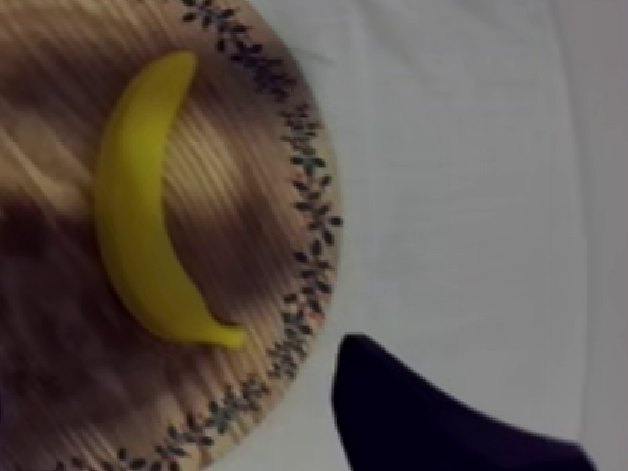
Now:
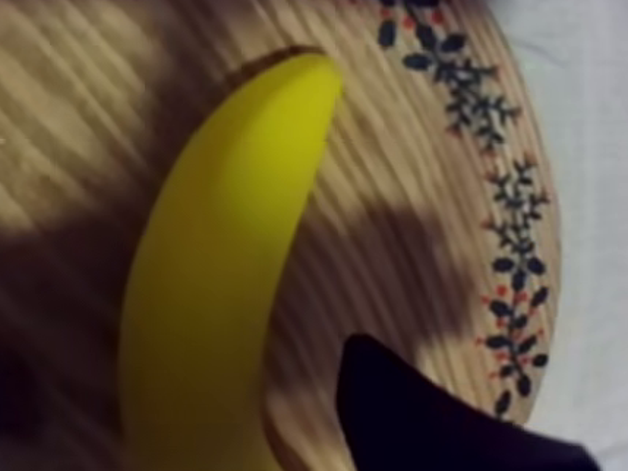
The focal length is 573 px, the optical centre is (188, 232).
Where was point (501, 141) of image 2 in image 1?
[285, 96]
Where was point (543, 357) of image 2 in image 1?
[337, 219]
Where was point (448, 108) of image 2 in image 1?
[253, 79]
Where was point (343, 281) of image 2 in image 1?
[205, 165]
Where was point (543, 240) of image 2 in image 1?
[321, 147]
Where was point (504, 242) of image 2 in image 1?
[295, 147]
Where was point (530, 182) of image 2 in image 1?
[307, 116]
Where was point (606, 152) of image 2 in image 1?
[364, 108]
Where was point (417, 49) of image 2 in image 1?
[236, 52]
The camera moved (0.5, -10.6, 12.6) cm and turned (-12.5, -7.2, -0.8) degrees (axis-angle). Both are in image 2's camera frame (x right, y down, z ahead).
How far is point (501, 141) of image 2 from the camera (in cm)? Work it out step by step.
Same point in image 1: (285, 96)
Lens distortion: too large to triangulate
Estimated depth ≈ 13.2 cm
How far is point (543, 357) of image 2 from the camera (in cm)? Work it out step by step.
Same point in image 1: (337, 219)
Lens distortion: too large to triangulate
Estimated depth ≈ 14.8 cm
